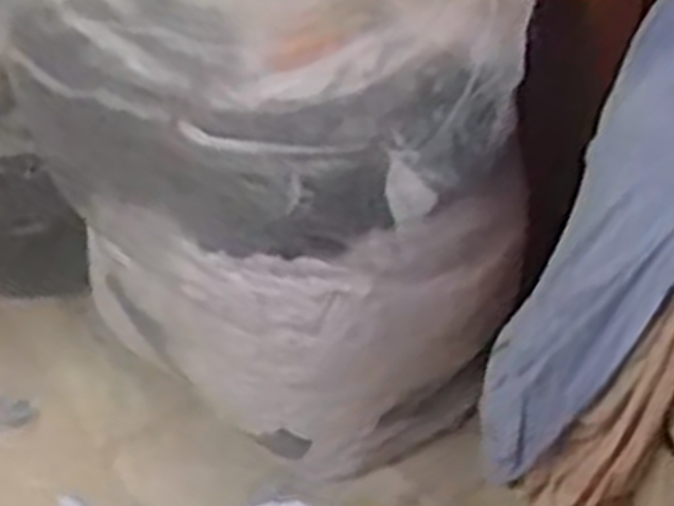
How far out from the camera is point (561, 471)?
4.217ft

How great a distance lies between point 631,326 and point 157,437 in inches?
23.63

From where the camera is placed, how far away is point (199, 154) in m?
1.34

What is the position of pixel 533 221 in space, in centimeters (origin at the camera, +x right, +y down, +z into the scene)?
(21.1, -3.4, 141.7)

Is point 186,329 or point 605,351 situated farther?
point 186,329

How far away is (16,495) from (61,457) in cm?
7.0

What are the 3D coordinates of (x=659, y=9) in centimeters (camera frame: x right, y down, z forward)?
(30.4, -23.3, 125.4)

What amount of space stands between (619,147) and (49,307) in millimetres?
864

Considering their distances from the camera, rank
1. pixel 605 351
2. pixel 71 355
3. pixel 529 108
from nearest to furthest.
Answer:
pixel 605 351 → pixel 529 108 → pixel 71 355

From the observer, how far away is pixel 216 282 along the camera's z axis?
1.38 metres

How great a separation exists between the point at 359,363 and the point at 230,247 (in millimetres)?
196

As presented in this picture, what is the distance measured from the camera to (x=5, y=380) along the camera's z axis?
1.61 metres

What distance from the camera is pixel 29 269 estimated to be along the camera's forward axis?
5.561 feet

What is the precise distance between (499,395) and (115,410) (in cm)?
50.1

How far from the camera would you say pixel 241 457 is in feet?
4.83

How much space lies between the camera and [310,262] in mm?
1328

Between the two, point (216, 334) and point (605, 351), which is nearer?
point (605, 351)

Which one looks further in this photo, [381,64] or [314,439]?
[314,439]

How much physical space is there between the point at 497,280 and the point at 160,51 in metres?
0.44

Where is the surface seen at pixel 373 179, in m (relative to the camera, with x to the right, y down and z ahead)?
(0.035, -0.074, 1.281)

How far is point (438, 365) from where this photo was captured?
1.45 metres

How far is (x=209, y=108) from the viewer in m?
1.32

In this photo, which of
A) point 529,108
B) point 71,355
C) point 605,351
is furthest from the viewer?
point 71,355
